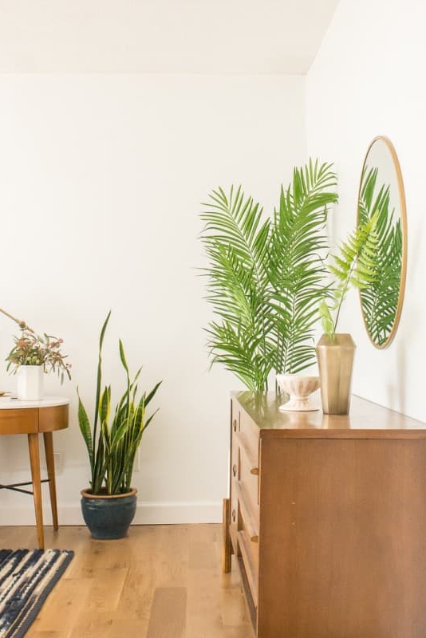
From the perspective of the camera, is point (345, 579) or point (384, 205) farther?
point (384, 205)

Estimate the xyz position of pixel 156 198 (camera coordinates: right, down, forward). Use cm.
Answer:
(-35, -75, 390)

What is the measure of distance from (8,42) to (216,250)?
167cm

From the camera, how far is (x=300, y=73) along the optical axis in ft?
13.0

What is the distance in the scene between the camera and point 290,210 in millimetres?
3056

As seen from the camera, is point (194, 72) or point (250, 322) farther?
point (194, 72)

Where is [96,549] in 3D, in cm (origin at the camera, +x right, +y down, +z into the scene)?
(-62, 122, 326)

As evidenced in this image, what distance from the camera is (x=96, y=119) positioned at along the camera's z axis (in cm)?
393

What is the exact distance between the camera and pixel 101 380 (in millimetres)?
3769

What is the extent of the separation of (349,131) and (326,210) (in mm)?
490

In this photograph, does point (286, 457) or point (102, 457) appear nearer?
point (286, 457)

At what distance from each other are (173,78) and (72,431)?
2308mm

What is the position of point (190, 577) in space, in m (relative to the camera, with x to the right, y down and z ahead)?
(-0.11, 1.20, 2.84)

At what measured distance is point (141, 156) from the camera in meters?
3.92

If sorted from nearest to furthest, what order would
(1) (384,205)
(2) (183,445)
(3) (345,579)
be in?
(3) (345,579) < (1) (384,205) < (2) (183,445)

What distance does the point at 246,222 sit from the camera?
10.5ft

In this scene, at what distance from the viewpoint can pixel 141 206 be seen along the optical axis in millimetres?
3891

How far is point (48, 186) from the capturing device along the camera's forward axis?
3892mm

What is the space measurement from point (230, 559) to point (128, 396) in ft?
3.47

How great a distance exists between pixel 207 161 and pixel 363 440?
8.60 ft

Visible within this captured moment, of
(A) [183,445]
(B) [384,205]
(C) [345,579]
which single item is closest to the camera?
(C) [345,579]

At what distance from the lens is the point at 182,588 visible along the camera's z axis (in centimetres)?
271

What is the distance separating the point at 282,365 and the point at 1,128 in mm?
2351
